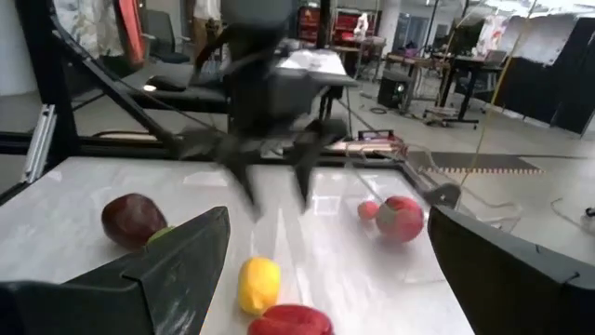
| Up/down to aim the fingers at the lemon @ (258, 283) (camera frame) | Down |
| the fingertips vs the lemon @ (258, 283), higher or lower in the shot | Higher |
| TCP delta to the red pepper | 21 millimeters left; 166 millimeters down; 111 millimeters forward |
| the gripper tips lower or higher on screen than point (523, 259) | Higher |
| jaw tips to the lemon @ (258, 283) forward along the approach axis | 166 millimeters |
